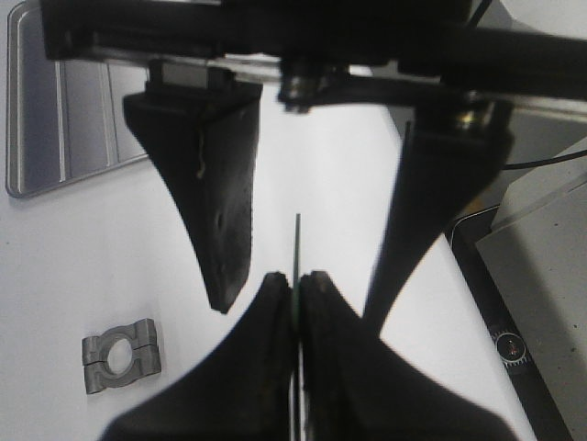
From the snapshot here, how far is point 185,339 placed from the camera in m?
0.32

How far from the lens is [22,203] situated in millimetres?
394

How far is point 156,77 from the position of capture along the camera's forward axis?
0.11m

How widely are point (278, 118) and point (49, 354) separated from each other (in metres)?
0.25

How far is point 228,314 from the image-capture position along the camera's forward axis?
324 mm

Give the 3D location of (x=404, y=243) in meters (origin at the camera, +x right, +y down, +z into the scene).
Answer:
(0.028, 0.011, 0.116)

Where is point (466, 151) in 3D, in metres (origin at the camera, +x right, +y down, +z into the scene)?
(0.037, -0.011, 0.097)

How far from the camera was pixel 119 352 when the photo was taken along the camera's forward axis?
1.064 feet

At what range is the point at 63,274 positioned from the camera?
361 millimetres

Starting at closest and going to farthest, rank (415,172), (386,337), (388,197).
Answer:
(415,172), (386,337), (388,197)

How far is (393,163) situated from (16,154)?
33.3cm

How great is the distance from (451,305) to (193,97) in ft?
0.81

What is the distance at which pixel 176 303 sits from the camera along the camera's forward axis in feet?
1.10

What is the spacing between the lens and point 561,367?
2.262ft

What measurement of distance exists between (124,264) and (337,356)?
31.2 cm

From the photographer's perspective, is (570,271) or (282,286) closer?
(282,286)

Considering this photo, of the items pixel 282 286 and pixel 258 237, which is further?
pixel 258 237

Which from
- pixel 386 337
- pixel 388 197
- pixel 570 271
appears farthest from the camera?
pixel 570 271

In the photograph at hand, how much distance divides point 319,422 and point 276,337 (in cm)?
1.7

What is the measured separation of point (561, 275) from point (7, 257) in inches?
26.76

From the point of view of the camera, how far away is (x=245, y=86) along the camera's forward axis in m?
0.13

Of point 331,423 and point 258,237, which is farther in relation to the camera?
point 258,237

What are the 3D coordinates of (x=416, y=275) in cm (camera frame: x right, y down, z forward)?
(8.4, 5.2, 31.0)
